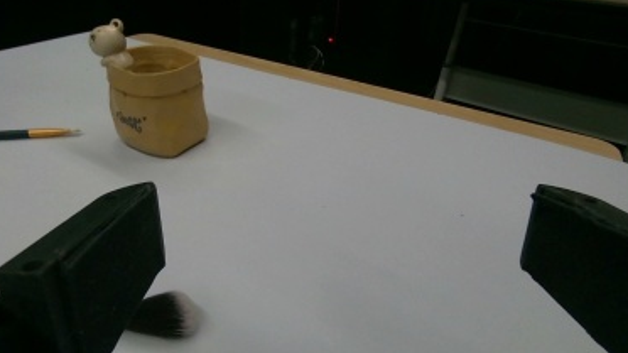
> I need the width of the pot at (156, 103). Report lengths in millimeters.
79
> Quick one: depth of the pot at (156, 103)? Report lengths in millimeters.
291
